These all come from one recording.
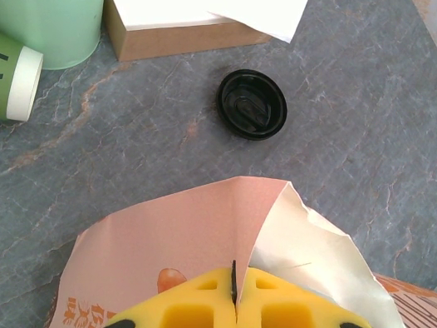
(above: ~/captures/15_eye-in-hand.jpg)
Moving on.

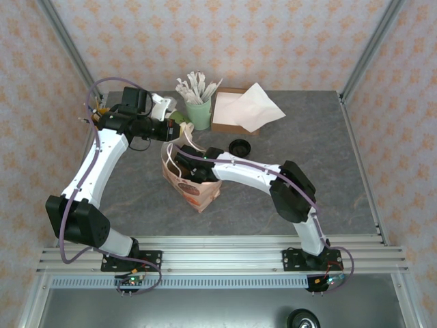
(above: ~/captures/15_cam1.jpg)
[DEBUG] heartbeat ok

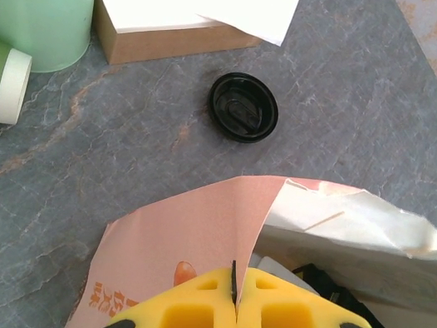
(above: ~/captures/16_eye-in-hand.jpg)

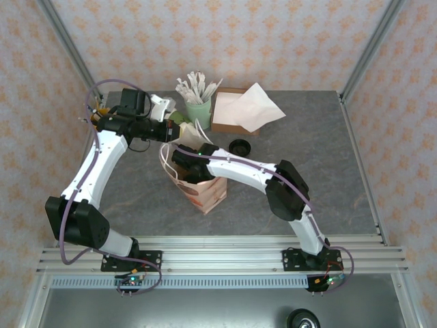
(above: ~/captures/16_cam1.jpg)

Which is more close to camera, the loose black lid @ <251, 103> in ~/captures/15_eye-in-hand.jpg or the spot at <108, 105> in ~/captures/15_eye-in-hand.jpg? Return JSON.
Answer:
{"result": "spot at <108, 105> in ~/captures/15_eye-in-hand.jpg"}
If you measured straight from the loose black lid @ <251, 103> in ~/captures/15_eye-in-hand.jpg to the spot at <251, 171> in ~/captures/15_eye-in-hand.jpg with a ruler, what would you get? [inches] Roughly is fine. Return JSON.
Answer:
{"result_in": 3}
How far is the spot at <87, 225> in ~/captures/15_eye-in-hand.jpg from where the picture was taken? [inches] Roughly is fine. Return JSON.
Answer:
{"result_in": 12}
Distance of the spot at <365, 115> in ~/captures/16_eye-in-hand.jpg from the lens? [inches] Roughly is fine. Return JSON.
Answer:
{"result_in": 20}
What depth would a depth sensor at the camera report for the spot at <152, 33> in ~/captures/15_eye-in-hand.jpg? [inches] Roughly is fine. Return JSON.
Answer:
{"result_in": 13}
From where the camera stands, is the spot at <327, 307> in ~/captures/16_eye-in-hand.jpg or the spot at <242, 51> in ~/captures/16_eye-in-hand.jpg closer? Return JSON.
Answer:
{"result": "spot at <327, 307> in ~/captures/16_eye-in-hand.jpg"}
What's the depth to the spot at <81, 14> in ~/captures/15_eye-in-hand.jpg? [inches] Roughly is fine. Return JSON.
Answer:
{"result_in": 11}
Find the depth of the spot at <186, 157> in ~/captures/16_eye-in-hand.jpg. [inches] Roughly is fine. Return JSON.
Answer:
{"result_in": 14}
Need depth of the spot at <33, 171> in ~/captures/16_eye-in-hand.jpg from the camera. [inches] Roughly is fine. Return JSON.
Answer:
{"result_in": 12}
